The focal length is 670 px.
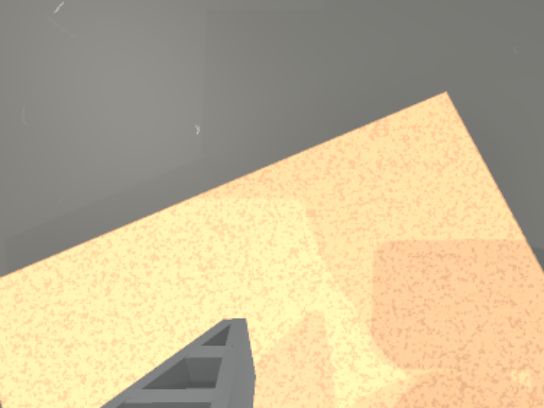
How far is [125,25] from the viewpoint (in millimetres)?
298

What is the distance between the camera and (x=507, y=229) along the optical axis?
214mm

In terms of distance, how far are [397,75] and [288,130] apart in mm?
49

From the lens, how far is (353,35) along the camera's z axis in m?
0.28

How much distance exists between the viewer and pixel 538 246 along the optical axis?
0.764ft

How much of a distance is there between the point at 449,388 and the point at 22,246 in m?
0.17

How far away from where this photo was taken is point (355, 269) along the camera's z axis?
0.22 metres

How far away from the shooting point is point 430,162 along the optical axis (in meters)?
0.23

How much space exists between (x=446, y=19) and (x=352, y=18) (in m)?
0.04

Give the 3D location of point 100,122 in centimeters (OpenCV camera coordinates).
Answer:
(-6.9, -3.3, 28.3)

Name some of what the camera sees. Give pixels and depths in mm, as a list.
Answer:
- box (336, 311): 214 mm

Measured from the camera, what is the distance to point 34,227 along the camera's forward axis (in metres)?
0.27

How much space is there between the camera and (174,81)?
0.28 m

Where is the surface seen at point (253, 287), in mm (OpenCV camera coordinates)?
(-6, 28, 222)
